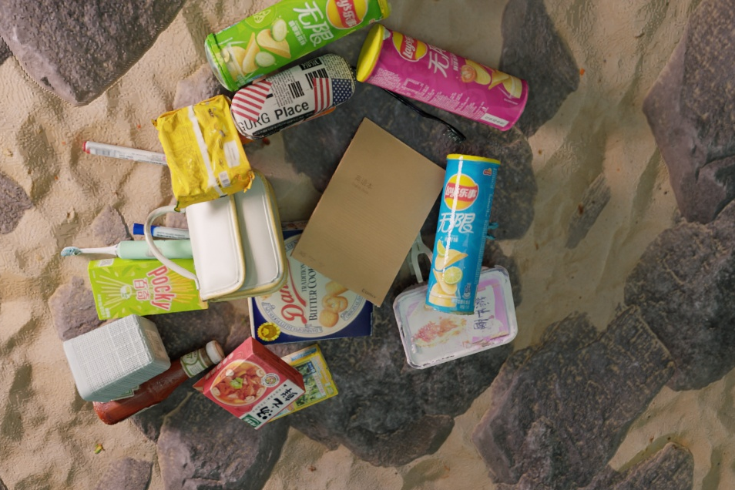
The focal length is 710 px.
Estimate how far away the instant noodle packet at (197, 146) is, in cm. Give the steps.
Endpoints: (187, 106), (217, 198)
True size ≈ 12.1 cm
Size in the image = √((217 - 187)² + (198 - 106)²) = 97 px
Depth = focal length × true size / size in the image = 710 × 12.1 / 97 = 88.6 cm
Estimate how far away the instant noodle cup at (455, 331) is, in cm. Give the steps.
Endpoints: (399, 332), (513, 303)
True size ≈ 17.7 cm
Size in the image = √((513 - 399)² + (332 - 303)²) = 118 px
Depth = focal length × true size / size in the image = 710 × 17.7 / 118 = 106.5 cm
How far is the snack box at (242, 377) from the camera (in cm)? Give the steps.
Endpoints: (225, 410), (283, 360)
True size ≈ 11.3 cm
Size in the image = √((283 - 225)² + (410 - 360)²) = 77 px
Depth = focal length × true size / size in the image = 710 × 11.3 / 77 = 104.2 cm
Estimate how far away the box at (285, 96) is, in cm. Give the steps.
Endpoints: (233, 119), (353, 72)
True size ≈ 16.0 cm
Size in the image = √((353 - 233)² + (119 - 72)²) = 129 px
Depth = focal length × true size / size in the image = 710 × 16.0 / 129 = 88.1 cm
